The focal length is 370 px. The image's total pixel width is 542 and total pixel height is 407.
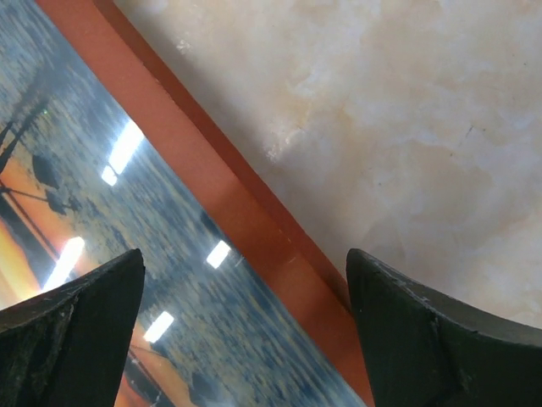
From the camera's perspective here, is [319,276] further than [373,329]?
Yes

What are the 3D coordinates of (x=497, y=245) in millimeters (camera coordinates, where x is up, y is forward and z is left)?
(-16, 144, -87)

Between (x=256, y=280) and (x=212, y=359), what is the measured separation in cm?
5.4

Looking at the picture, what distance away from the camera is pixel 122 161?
181 mm

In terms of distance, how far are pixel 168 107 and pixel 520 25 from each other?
13.0 centimetres

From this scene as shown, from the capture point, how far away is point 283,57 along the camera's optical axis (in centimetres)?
15.1

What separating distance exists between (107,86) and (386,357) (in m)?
0.145

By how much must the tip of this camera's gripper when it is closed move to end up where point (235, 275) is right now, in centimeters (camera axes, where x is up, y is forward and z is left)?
(-1.3, 2.8, 0.7)

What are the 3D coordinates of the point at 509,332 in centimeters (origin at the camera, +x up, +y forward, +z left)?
(-2.5, 7.1, -4.5)

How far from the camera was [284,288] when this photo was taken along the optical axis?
0.150m

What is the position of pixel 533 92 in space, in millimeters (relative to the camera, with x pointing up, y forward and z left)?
(39, 131, -91)

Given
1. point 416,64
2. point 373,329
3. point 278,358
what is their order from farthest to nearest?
1. point 278,358
2. point 416,64
3. point 373,329

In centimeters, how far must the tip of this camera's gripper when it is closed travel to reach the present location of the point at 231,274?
3.3

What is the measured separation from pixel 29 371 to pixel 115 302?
0.145 feet

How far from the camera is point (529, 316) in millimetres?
146

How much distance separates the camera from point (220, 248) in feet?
0.577

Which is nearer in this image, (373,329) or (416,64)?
(373,329)

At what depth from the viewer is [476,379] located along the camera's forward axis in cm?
6.5

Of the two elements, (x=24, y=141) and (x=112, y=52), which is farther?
(x=24, y=141)

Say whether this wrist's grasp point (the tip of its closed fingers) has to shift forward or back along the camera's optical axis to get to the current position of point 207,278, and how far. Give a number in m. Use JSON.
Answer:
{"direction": "forward", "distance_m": 0.033}

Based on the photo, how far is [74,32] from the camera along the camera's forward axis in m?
0.149

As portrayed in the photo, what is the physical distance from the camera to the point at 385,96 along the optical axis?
144mm

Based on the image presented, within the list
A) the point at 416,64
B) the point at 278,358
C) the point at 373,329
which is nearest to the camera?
the point at 373,329

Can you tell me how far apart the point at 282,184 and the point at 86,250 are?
0.390ft

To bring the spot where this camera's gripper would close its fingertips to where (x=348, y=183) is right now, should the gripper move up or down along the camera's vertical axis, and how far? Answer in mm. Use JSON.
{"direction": "up", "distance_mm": 30}

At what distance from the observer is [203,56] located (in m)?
0.160

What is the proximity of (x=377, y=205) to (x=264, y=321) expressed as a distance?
3.04 inches
